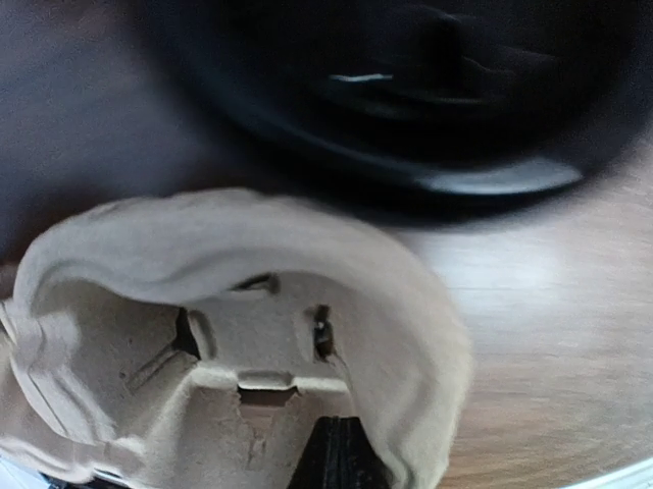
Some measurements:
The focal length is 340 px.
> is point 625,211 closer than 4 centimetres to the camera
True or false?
false
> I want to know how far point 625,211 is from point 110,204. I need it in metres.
0.166 metres
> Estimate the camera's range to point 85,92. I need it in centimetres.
7.7 centimetres
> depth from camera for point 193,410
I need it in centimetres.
10.7 centimetres
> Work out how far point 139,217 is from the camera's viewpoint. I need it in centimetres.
8.4 centimetres
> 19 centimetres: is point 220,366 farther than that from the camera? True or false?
false
